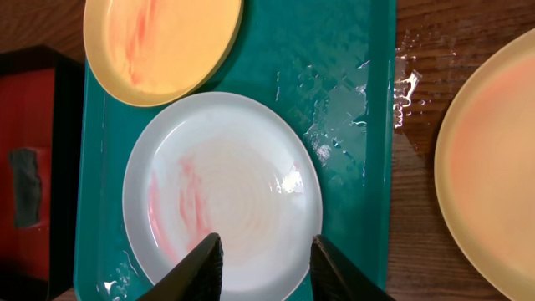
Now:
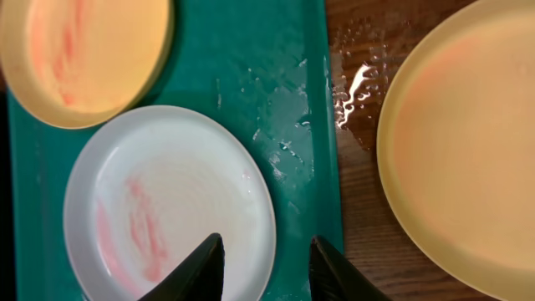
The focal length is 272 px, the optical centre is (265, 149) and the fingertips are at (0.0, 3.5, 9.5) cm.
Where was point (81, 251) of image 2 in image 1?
[134, 219]
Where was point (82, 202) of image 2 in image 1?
[139, 176]
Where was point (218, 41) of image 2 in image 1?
[283, 37]
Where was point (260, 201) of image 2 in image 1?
[308, 194]
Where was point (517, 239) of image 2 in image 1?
out of view
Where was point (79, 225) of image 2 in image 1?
[135, 195]
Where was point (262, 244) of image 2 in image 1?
[304, 235]
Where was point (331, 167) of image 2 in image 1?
[384, 169]
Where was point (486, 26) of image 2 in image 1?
out of view
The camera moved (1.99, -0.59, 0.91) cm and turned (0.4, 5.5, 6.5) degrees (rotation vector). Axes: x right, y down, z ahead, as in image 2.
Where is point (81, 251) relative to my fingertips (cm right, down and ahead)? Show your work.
Match in image 1: (134, 219)
Lens distortion: small
With the camera's turn undone = (134, 219) rotated by (-0.4, -5.5, -6.5) degrees = (110, 241)
Parallax in x = 110 - 81 = 29 px
Pixels from centre = 110 - 265 = -155 px
Depth = (focal length * move right - pixels from centre * move ahead) / parallax = (272 * 1.99 - (-155) * 0.91) / 29 = (541.28 - (-141.05)) / 29 = 682.33 / 29 = 23.5 cm
Right of the camera ~ -16.1 cm
Down from the camera ~ 8.9 cm
Offset = (right, down, depth) - fingertips = (-16.1, 8.9, 23.5) - (0.0, 3.5, 9.5) = (-16.1, 5.4, 14.0) cm
Between the fingers? no
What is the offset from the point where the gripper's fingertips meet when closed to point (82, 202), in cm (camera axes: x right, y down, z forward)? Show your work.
Match in image 1: (139, 176)
Lens distortion: small
With the camera's turn undone = (139, 176) rotated by (-0.4, -5.5, -6.5) degrees = (110, 196)
Parallax in x = 110 - 82 = 28 px
Pixels from centre = 110 - 265 = -155 px
Depth = (focal length * move right - pixels from centre * move ahead) / parallax = (272 * 1.99 - (-155) * 0.91) / 28 = (541.28 - (-141.05)) / 28 = 682.33 / 28 = 24.4 cm
Right of the camera ~ -16.6 cm
Down from the camera ~ 4.8 cm
Offset = (right, down, depth) - fingertips = (-16.6, 4.8, 24.4) - (0.0, 3.5, 9.5) = (-16.6, 1.3, 14.9) cm
Between the fingers? no
